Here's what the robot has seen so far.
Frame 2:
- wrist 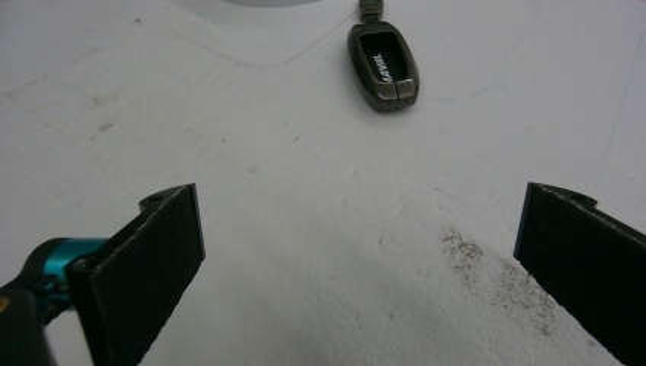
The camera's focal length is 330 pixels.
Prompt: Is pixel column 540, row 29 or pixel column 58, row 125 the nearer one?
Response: pixel column 58, row 125

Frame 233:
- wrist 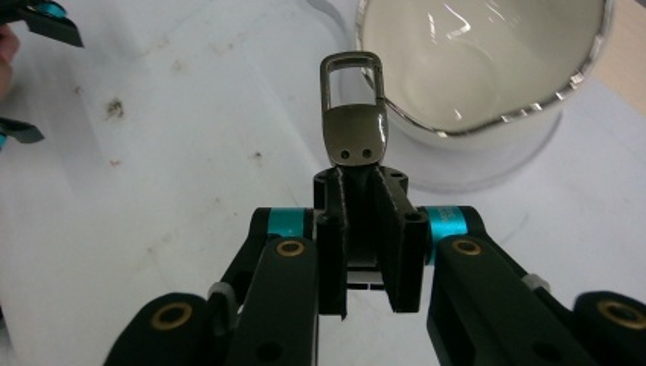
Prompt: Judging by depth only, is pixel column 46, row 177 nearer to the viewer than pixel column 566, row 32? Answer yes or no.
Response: No.

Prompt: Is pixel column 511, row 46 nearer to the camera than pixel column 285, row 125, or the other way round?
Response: pixel column 511, row 46

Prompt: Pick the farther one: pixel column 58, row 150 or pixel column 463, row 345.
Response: pixel column 58, row 150

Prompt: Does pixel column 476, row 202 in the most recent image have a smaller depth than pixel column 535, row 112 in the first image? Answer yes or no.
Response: No.

